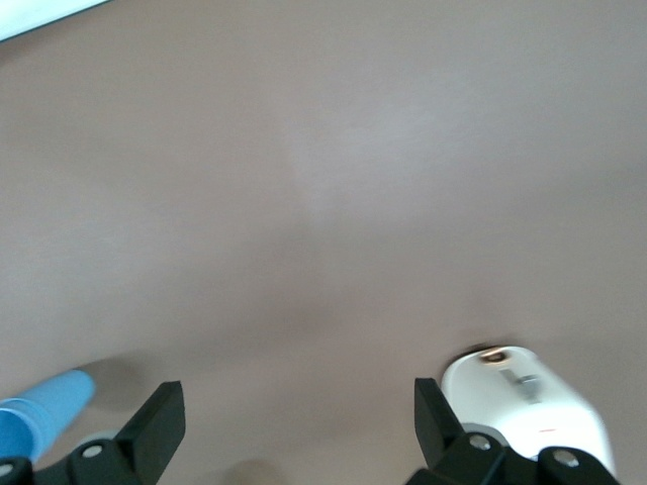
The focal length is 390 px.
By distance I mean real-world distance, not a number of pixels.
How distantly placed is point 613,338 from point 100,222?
74.6 centimetres

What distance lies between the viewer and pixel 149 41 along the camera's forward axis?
50.9 centimetres

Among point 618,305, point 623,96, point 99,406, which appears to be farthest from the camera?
point 99,406

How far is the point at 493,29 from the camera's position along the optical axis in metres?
0.497

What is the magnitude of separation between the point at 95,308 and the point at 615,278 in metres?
0.745

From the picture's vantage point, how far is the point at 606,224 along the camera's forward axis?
1.728 ft

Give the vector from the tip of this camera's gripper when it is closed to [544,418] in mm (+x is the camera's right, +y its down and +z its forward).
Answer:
(240, 124, 243)

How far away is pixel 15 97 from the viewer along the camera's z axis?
0.523 m

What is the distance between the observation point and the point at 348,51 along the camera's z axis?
1.663 ft

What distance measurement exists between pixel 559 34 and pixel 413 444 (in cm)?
59.8

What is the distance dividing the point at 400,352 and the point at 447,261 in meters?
0.147

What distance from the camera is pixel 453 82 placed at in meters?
0.508

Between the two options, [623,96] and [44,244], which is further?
[44,244]

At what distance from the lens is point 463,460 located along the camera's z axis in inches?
3.83

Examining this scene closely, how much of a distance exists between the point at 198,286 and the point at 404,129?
36.1 centimetres

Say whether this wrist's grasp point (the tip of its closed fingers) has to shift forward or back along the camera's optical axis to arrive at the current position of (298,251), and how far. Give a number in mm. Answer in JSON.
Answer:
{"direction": "forward", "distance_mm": 383}

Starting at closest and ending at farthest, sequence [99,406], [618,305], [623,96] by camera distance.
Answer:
[623,96] < [618,305] < [99,406]

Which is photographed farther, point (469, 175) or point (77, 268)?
point (77, 268)

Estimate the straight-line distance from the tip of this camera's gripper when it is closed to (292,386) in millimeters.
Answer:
443

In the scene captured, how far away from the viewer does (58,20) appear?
504 mm

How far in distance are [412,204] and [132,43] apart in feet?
1.403

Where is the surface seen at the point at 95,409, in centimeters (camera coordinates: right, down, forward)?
(-35.6, 25.6, 59.8)

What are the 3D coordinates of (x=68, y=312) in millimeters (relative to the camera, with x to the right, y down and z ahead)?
(-384, 102, 578)

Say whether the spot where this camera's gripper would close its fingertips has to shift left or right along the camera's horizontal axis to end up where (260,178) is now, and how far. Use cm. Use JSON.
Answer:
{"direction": "left", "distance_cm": 7.9}

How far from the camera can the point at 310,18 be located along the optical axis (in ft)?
1.648

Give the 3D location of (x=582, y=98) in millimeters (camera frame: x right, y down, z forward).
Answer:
(334, -190, 505)
